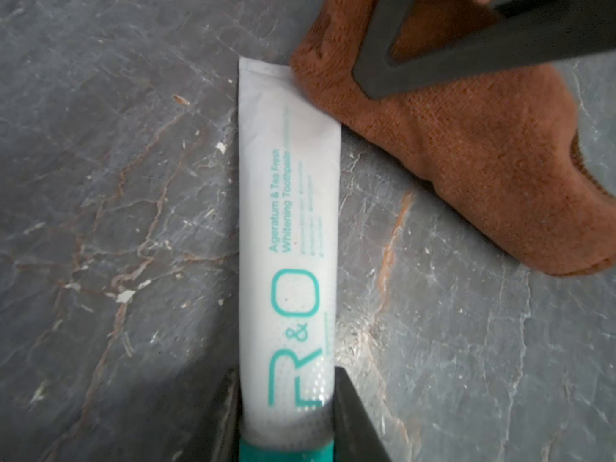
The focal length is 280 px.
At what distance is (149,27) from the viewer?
0.386 feet

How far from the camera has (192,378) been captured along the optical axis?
0.092 metres

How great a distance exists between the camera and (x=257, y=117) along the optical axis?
0.382 ft

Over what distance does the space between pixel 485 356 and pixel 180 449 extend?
13.7 centimetres

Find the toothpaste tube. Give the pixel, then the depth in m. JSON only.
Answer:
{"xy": [287, 224], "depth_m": 0.094}

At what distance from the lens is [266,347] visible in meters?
0.078

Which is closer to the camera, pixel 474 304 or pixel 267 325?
pixel 267 325

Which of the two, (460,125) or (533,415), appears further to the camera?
(533,415)

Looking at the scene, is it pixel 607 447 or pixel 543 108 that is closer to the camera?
pixel 543 108

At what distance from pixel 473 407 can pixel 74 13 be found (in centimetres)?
23.1

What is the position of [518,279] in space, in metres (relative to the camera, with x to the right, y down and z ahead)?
(0.113, 0.025, 0.166)

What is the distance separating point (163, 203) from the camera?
4.03 inches

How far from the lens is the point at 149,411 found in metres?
0.086

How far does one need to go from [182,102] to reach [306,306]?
0.308 ft

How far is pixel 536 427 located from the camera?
145 millimetres

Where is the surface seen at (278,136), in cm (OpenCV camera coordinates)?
(-1.2, -3.5, 11.2)

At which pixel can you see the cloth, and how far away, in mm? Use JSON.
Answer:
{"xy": [468, 138], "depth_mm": 123}

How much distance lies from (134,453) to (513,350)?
0.169 meters

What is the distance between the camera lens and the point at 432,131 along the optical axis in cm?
12.2
